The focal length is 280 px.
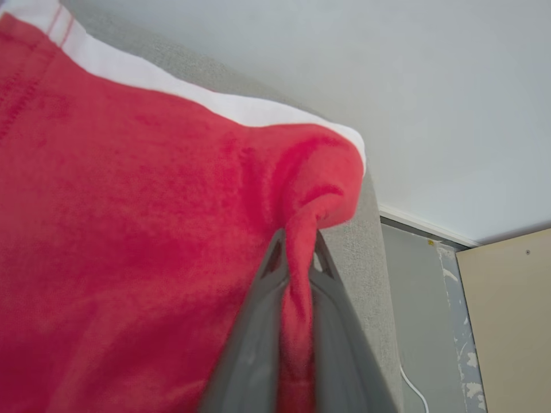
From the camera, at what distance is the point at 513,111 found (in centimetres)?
38.2

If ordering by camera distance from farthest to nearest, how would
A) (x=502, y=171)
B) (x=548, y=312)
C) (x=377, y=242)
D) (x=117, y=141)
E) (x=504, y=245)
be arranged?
(x=504, y=245), (x=548, y=312), (x=502, y=171), (x=377, y=242), (x=117, y=141)

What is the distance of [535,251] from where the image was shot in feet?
2.316

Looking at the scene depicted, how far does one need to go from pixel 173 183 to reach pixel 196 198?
0.017 metres

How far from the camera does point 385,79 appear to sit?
36.2cm

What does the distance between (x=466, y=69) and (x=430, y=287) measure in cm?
67.0

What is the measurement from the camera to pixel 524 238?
2.416 feet

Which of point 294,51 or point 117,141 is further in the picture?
point 294,51

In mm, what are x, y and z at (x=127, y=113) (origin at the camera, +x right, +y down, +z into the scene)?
(-95, -60, 190)

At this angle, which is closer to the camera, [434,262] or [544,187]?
[544,187]

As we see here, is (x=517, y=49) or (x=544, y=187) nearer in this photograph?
(x=517, y=49)

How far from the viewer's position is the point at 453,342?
767mm

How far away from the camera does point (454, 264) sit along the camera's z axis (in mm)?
898

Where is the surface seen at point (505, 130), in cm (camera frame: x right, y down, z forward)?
(37.5, -12.5, 41.7)

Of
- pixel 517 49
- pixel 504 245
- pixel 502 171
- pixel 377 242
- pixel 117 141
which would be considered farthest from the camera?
pixel 504 245

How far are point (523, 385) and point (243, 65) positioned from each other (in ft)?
3.316

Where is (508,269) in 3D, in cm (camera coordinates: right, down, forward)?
(68.7, 18.7, 75.7)

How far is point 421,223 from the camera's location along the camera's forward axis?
30.20 inches

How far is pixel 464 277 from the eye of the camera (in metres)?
0.869

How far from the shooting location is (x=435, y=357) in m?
0.717

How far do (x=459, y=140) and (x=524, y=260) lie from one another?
552mm

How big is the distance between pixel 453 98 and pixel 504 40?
0.093 m

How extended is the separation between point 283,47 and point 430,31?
0.170 metres
